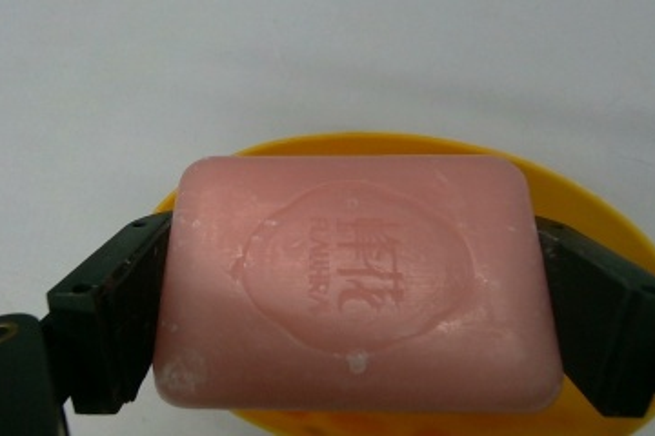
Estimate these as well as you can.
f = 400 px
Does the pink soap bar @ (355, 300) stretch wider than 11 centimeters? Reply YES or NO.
NO
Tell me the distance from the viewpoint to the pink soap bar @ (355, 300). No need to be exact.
0.07 meters
